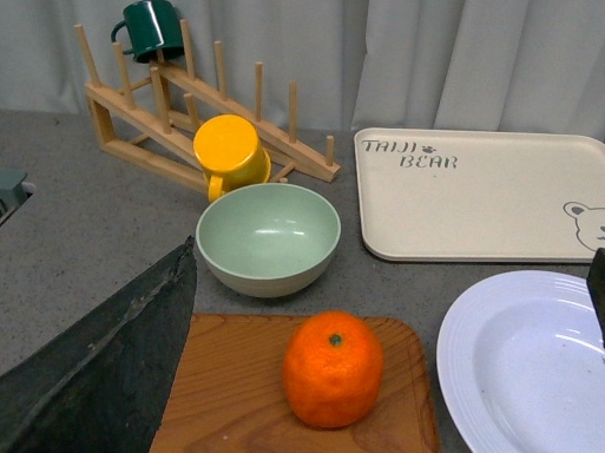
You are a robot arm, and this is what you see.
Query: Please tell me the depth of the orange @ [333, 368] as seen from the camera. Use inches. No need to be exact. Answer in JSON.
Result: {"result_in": 12}
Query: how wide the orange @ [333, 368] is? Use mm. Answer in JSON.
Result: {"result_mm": 68}
